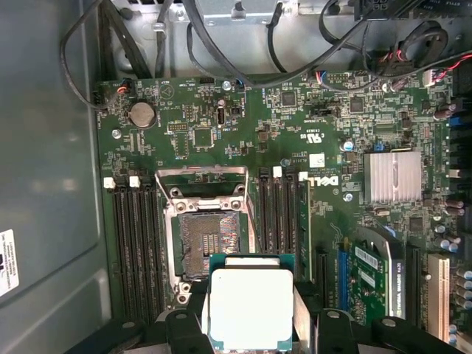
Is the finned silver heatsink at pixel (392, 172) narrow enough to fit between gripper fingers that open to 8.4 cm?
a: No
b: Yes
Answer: b
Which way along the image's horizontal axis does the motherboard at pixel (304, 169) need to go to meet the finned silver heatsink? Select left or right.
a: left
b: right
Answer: b
